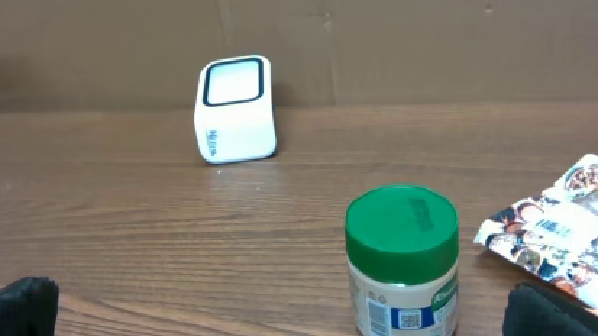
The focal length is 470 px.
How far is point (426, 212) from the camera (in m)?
0.275
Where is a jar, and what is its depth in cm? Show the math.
Pixel: (400, 219)
Edges: (349, 270), (455, 270)
Span in the image = 455 - 349 = 106 px
Actual span: about 5.9 cm
Depth = focal length * actual span / span in the image = 470 * 5.9 / 106 = 26.2 cm
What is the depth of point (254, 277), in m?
0.370
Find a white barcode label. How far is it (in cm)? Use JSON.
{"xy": [378, 313], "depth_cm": 27.3}
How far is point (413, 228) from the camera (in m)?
0.265
